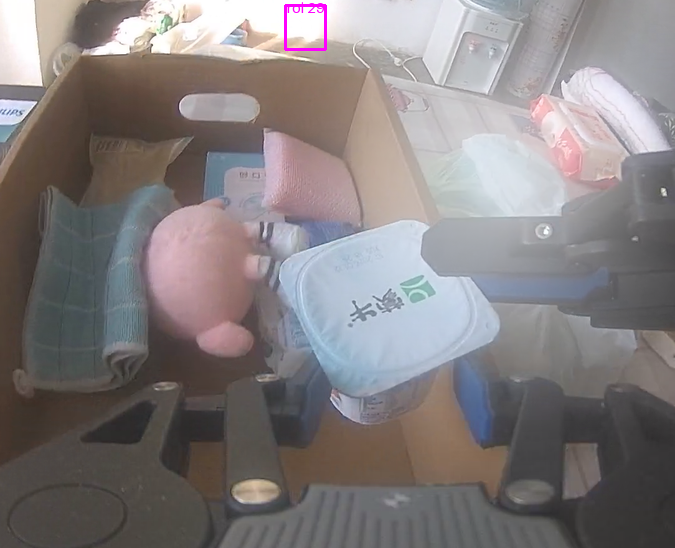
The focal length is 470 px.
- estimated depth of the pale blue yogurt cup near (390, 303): 142 mm
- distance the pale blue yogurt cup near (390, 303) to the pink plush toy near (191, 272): 166 mm
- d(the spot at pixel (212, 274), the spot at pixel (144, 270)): 44 mm
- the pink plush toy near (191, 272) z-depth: 270 mm
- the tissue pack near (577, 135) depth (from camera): 534 mm
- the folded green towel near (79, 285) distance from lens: 284 mm
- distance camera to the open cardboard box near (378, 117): 373 mm
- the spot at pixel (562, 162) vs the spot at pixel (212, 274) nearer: The spot at pixel (212, 274)
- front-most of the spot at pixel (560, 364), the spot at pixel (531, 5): The spot at pixel (560, 364)
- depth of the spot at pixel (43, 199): 281 mm
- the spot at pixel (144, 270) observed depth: 269 mm
